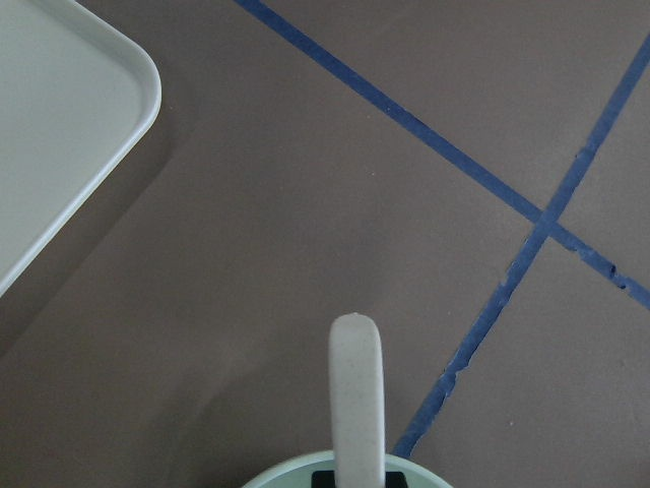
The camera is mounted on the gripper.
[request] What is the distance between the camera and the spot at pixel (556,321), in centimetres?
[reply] 26.6 cm, roughly.
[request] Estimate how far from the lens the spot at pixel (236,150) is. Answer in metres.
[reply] The camera is 0.260 m from the spot at pixel (236,150).
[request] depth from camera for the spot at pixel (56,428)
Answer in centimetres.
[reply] It's about 22.3 cm away.
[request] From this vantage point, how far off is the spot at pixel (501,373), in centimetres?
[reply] About 25.6 cm from the camera.
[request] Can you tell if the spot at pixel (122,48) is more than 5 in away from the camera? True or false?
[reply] True.
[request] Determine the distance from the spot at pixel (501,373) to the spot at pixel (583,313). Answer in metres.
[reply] Roughly 0.061 m.
